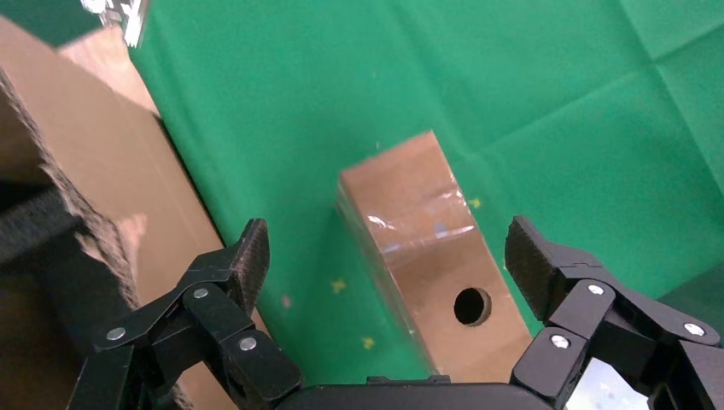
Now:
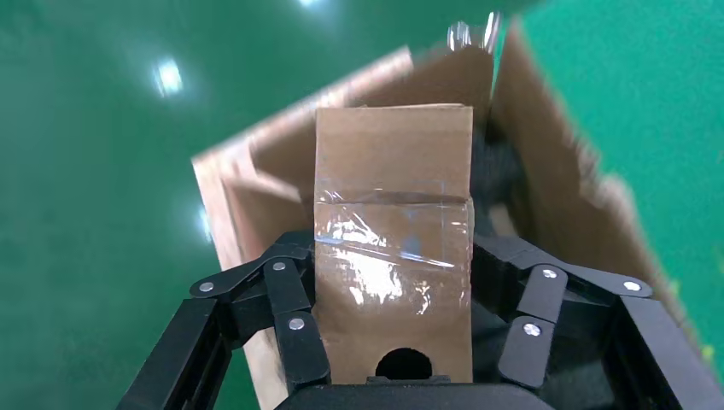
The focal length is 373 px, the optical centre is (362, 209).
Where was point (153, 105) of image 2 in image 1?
out of view
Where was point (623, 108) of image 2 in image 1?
[265, 105]
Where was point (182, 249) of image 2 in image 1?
out of view
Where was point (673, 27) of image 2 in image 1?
[309, 16]
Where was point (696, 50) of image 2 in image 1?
[330, 44]
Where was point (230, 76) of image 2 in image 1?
out of view
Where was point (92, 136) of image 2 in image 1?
out of view
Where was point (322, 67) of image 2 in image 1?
out of view
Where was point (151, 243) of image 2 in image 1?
out of view
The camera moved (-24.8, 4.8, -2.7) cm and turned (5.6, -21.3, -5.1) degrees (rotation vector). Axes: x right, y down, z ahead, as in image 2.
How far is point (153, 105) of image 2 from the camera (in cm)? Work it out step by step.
Match in image 1: out of view, so can't triangulate
Estimated depth ~ 60.7 cm
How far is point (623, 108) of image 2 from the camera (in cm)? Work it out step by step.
Match in image 1: (265, 105)
Lens distortion: small
Without the rotation = (265, 105) rotated by (-5.6, 21.3, 5.1) degrees = (414, 144)
Shift in x = 414 - 623 = -209 px
Pixels from centre = 414 - 362 = 52 px
Depth = (focal length * move right - pixels from centre * move ahead) / shift = (373 * (-24.8) - 52 * (-2.7)) / (-209) = (-9250.4 - (-140.4)) / (-209) = -9110 / (-209) = 43.6 cm
